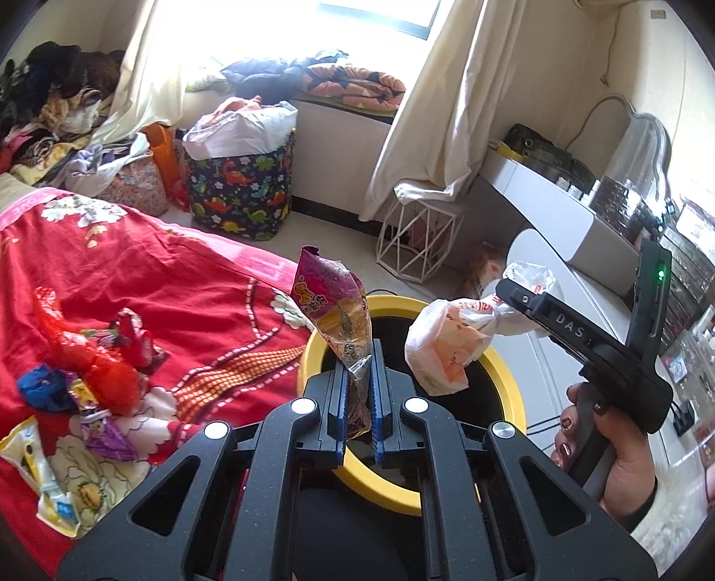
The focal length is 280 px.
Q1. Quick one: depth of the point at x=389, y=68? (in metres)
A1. 1.125 metres

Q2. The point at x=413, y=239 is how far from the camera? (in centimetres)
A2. 137.7 centimetres

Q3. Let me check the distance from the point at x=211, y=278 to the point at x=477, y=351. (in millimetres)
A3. 297 millimetres

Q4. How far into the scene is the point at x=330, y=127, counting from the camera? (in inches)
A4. 48.4 inches

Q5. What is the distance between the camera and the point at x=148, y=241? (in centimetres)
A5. 29.3 centimetres

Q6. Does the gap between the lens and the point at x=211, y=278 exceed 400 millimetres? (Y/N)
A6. N

